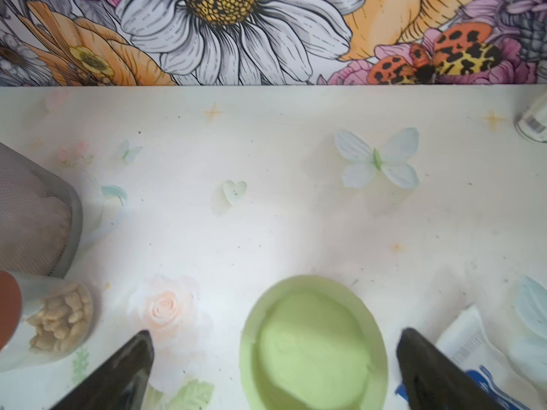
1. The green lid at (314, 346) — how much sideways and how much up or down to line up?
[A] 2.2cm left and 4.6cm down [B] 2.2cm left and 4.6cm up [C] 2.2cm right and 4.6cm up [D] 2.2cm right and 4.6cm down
D
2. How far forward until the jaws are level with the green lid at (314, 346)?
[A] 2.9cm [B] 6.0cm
A
